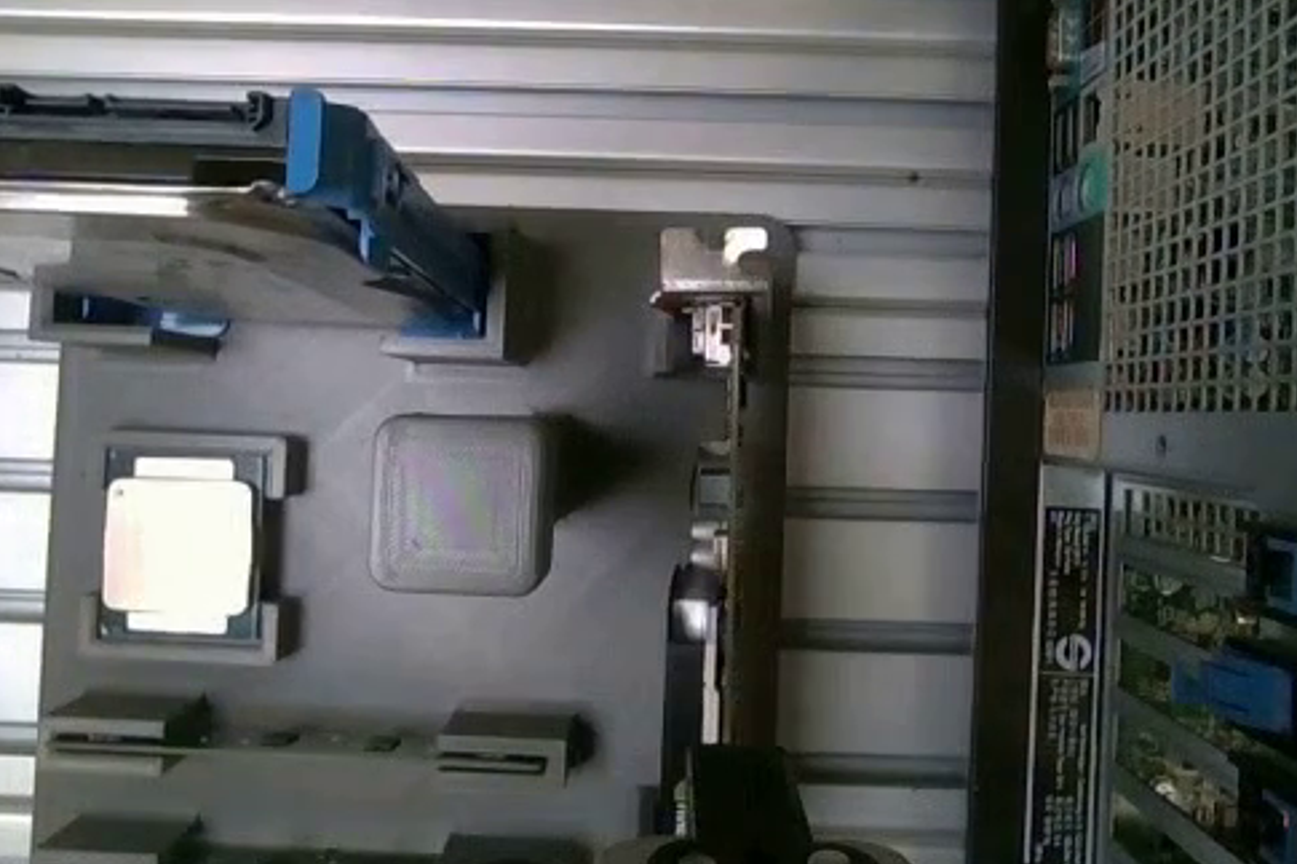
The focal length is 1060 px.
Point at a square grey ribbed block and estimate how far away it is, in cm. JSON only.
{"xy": [458, 482], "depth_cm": 17.2}
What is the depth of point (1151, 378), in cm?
23.3
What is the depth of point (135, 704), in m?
0.300
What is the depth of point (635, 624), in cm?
31.0
